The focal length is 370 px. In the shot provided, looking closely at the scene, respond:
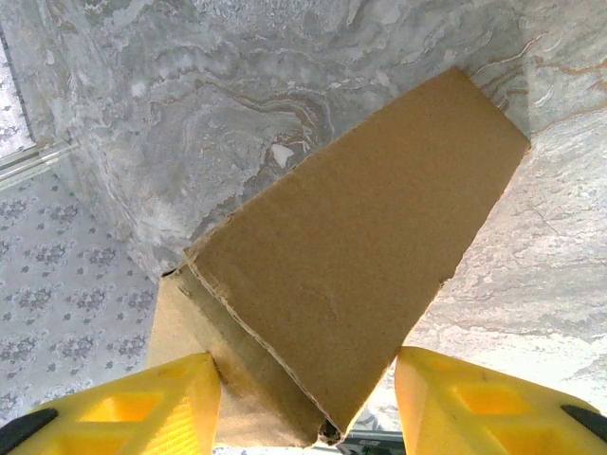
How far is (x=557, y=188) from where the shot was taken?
6.80 inches

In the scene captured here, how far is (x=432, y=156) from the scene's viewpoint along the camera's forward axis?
0.13 metres

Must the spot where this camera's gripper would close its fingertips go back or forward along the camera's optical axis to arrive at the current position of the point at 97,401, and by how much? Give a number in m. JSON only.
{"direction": "back", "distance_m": 0.026}

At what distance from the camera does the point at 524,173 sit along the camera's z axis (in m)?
0.18

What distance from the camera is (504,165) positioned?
0.490 feet

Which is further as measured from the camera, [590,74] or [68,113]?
[68,113]

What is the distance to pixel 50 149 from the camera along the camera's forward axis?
25.23 inches

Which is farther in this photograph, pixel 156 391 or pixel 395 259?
pixel 395 259

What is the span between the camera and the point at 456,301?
9.94 inches

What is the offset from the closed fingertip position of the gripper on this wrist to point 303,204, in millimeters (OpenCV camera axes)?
(-1, -42, 6)

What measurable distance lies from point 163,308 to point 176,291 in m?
0.01

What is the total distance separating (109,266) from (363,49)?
69.5cm

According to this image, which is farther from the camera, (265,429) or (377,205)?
(377,205)

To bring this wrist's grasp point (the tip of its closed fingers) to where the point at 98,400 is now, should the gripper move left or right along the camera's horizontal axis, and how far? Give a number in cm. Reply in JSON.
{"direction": "left", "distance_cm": 3.9}

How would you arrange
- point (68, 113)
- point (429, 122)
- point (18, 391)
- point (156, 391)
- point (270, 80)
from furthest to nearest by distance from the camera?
1. point (18, 391)
2. point (68, 113)
3. point (270, 80)
4. point (429, 122)
5. point (156, 391)

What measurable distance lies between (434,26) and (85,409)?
0.618ft

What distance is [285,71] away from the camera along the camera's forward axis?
23.4cm

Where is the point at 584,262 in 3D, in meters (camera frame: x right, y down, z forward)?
(0.140, 0.017, 0.184)

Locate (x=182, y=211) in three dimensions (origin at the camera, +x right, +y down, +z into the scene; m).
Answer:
(-0.147, -0.019, 0.446)

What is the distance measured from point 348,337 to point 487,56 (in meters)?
0.14

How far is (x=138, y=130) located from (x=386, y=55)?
30.6cm

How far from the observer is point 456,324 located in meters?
0.27

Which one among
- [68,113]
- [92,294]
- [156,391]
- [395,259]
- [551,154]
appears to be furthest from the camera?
[92,294]

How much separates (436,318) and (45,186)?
792 millimetres

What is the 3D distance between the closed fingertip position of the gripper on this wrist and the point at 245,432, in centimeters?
2.5

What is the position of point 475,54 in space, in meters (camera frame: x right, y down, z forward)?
(0.076, -0.077, 0.163)

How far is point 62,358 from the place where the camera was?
631 millimetres
